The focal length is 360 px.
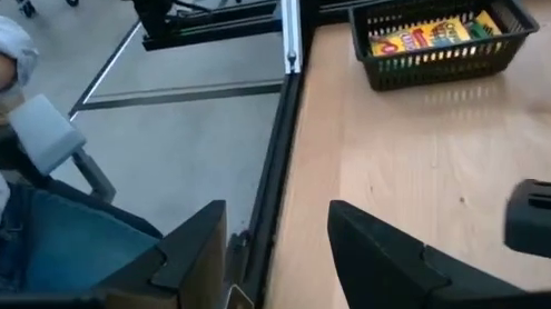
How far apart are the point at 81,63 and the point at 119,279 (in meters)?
2.933

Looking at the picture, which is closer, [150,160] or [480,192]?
[480,192]

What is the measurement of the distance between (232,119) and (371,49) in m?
1.304

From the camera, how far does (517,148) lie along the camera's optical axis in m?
0.319

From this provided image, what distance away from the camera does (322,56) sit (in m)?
0.478

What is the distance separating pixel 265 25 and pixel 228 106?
1.244 meters

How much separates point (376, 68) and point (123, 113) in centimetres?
185.1

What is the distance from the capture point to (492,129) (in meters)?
0.338

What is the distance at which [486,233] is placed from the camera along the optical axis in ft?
0.908

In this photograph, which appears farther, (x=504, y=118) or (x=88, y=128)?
(x=88, y=128)

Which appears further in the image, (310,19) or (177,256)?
(310,19)

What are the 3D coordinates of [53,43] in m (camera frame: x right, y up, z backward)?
(-1.905, 0.954, -2.952)

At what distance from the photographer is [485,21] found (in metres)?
0.406

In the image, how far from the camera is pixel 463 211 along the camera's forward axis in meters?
0.293

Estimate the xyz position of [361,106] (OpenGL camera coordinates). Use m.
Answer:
(0.091, 0.052, -0.398)

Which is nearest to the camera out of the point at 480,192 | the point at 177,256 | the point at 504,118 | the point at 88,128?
the point at 177,256

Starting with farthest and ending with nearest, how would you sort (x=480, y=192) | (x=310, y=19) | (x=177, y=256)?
(x=310, y=19)
(x=480, y=192)
(x=177, y=256)

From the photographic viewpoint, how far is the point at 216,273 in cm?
8.9

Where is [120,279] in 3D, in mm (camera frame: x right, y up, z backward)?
(-26, -21, -60)

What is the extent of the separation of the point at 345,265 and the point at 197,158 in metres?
1.519

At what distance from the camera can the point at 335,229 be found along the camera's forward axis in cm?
10.1

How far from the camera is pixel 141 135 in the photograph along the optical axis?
1783 millimetres

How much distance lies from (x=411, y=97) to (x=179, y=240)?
0.360 metres
